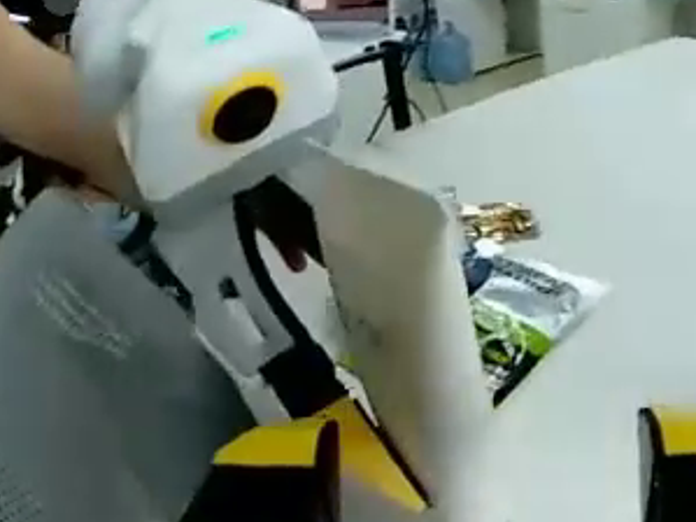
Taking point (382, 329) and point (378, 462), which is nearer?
point (382, 329)

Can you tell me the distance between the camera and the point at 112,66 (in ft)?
0.434

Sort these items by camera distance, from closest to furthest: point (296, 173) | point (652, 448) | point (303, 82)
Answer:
point (652, 448) → point (303, 82) → point (296, 173)

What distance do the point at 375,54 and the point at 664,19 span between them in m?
2.490

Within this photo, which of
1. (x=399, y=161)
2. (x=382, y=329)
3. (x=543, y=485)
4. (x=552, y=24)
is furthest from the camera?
(x=552, y=24)

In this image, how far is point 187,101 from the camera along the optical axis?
0.127m

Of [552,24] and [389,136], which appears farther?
[552,24]

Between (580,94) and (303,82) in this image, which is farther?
(580,94)

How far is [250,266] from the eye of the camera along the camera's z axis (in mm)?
171

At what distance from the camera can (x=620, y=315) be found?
0.283 meters

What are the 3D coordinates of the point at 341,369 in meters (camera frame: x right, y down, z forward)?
(-0.007, 0.072, 0.323)

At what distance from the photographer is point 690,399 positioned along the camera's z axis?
21.2 cm

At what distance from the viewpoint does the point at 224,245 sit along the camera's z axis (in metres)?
0.171

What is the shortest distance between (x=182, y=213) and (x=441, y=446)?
0.109 m

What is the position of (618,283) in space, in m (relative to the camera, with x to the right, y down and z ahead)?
(0.189, 0.019, 0.309)

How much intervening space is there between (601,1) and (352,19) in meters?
2.275

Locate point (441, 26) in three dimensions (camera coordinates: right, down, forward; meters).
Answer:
(0.649, -1.795, 3.410)

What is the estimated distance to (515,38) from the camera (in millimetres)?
3485

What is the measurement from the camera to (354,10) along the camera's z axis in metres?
0.678

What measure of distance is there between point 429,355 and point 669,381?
0.672ft

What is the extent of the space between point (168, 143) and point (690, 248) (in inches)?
14.17

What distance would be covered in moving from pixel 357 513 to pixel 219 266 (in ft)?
0.482

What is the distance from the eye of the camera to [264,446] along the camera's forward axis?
0.102m
